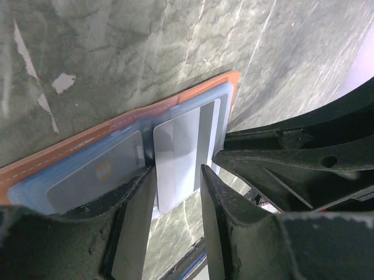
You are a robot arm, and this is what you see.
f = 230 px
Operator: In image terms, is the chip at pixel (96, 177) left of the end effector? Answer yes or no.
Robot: yes
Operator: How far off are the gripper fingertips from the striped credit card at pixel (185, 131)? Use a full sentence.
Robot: The straight-line distance between the gripper tips and the striped credit card at pixel (185, 131) is 25 millimeters.
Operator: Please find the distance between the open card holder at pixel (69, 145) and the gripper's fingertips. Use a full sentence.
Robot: The open card holder at pixel (69, 145) is located 74 millimeters from the end effector's fingertips.
